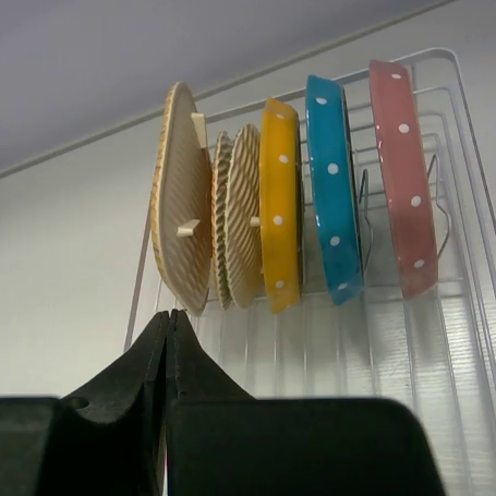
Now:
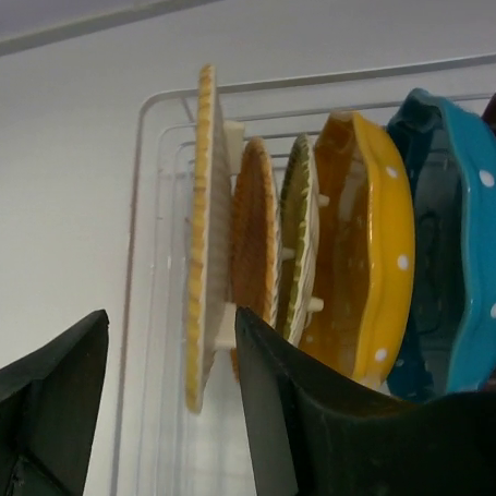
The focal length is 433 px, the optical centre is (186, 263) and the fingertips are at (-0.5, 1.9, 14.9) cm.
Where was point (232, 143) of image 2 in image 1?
[201, 124]
